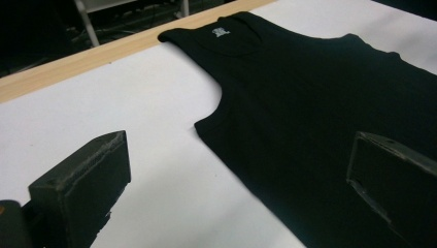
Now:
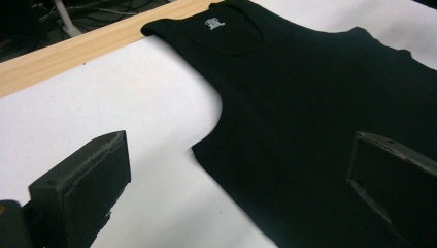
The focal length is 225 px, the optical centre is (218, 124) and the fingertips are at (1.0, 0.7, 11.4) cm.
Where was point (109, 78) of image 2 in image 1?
[129, 73]
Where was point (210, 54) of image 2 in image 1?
[215, 55]
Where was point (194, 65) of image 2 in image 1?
[200, 64]
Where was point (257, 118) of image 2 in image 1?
[252, 104]
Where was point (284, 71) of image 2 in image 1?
[279, 69]
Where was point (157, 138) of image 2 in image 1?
[165, 119]
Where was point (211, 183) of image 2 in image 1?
[209, 153]
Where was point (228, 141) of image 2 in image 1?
[225, 120]
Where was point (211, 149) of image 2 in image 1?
[211, 126]
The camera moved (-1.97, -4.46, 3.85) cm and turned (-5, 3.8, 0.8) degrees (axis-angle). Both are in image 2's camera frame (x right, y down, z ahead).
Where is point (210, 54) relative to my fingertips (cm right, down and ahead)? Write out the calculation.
Match in image 1: (215, 55)
Lens distortion: small
Without the rotation = (215, 55) rotated by (5, -3.8, -0.8) degrees = (199, 33)
Disparity in y = 33 - 54 = -21 px
Pixels from centre = 33 - 124 = -91 px
Depth = (focal length · move down - pixels from centre · move ahead) / disparity = (225 · (-4.46) - (-91) · 3.85) / (-21) = (-1003.5 - (-350.35)) / (-21) = -653.15 / (-21) = 31.1 cm
Right of the camera = (x - centre x) · depth / focal length = (210 - 218) · 31.1 / 225 = -1.1 cm
Down from the camera = (y - centre y) · depth / focal length = (54 - 124) · 31.1 / 225 = -9.7 cm
Offset = (right, down, depth) - fingertips = (-1.1, -9.7, 31.1) - (1.0, 0.7, 11.4) = (-2.1, -10.4, 19.7) cm
Between the fingers? no
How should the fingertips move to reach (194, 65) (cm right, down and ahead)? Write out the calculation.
Match in image 1: (200, 64)
Lens distortion: small
Without the rotation = (200, 64) rotated by (5, -3.8, -0.8) degrees = (183, 42)
Disparity in y = 42 - 65 = -23 px
Pixels from centre = 42 - 124 = -82 px
Depth = (focal length · move down - pixels from centre · move ahead) / disparity = (225 · (-4.46) - (-82) · 3.85) / (-23) = (-1003.5 - (-315.7)) / (-23) = -687.8 / (-23) = 29.9 cm
Right of the camera = (x - centre x) · depth / focal length = (194 - 218) · 29.9 / 225 = -3.2 cm
Down from the camera = (y - centre y) · depth / focal length = (65 - 124) · 29.9 / 225 = -7.8 cm
Offset = (right, down, depth) - fingertips = (-3.2, -7.8, 29.9) - (1.0, 0.7, 11.4) = (-4.2, -8.5, 18.5) cm
Between the fingers? no
